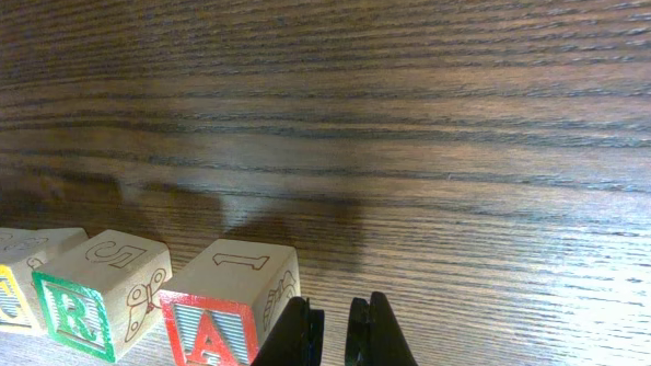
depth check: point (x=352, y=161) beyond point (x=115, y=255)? no
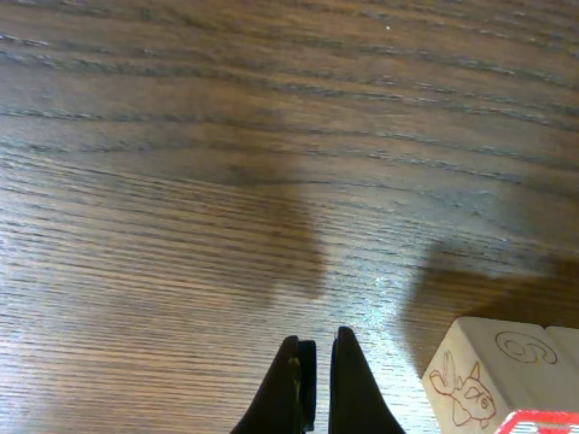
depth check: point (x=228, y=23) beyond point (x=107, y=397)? no
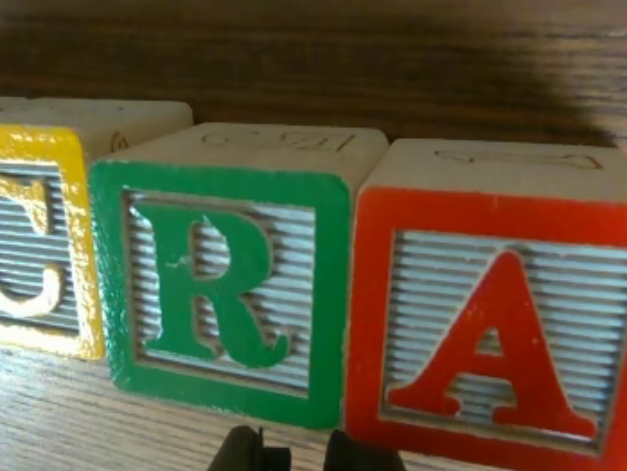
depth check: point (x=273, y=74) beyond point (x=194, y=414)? no
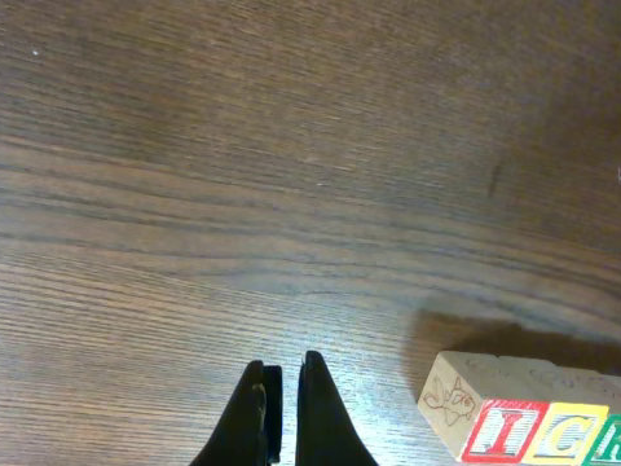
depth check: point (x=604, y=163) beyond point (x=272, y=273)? yes
